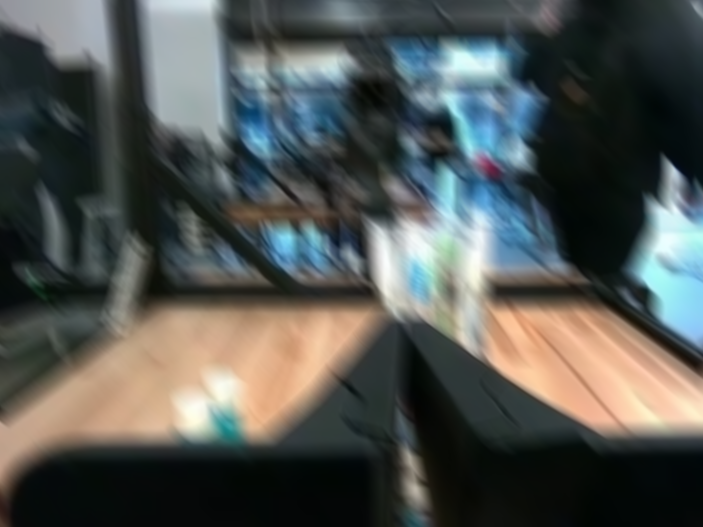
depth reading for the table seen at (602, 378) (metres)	0.5
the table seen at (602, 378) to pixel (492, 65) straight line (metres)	4.1
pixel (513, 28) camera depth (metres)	3.8
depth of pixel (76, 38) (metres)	3.3
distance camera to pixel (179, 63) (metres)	3.6
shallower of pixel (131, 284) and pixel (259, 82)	pixel (131, 284)
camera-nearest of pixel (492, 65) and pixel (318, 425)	pixel (318, 425)
